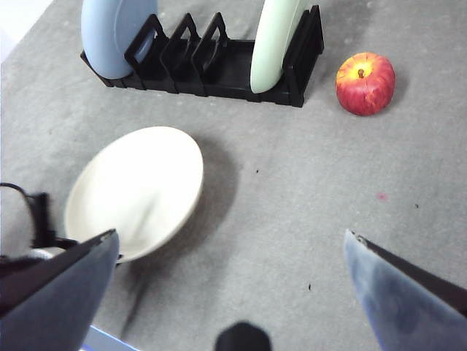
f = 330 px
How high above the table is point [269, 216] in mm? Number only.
0
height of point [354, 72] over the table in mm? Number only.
61
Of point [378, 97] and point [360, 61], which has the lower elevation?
point [378, 97]
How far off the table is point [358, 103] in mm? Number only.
38
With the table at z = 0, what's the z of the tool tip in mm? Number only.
256
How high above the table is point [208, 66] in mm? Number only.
26
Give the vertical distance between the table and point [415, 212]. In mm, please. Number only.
0
